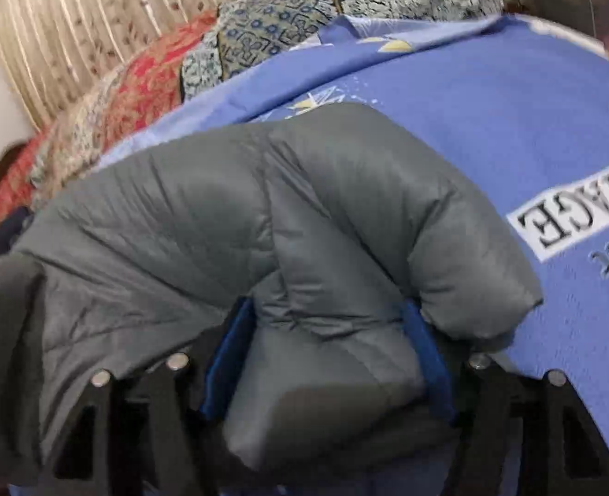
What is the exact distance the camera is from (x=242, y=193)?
108 mm

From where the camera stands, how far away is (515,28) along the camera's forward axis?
287 millimetres

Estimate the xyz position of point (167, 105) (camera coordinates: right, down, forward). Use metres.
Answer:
(-0.259, -0.258, 0.438)

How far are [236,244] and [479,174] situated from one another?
148 millimetres

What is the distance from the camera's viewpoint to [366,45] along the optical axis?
33.7 centimetres

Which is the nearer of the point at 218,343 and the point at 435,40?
the point at 218,343

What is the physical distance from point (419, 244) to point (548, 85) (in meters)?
0.274

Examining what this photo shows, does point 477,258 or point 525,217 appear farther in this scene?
point 525,217

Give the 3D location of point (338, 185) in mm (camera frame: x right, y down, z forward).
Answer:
(12, -22, 100)

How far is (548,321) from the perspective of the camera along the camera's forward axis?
0.084 metres

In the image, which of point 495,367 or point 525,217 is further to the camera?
point 525,217

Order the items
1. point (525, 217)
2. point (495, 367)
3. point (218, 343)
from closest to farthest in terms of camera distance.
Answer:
point (495, 367) < point (218, 343) < point (525, 217)

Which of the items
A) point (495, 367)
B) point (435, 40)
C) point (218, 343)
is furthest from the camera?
point (435, 40)

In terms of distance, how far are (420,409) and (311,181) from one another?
3.66 inches

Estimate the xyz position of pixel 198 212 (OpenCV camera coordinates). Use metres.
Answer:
(-0.044, -0.015, 0.112)

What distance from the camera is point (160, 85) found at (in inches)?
17.24

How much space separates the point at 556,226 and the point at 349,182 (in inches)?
4.57

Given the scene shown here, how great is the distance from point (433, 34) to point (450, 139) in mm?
299

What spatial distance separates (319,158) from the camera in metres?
0.101

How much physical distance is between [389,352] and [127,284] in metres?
0.121

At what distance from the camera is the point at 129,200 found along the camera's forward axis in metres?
0.119

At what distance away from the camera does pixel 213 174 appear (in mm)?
111

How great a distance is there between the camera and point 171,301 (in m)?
0.124
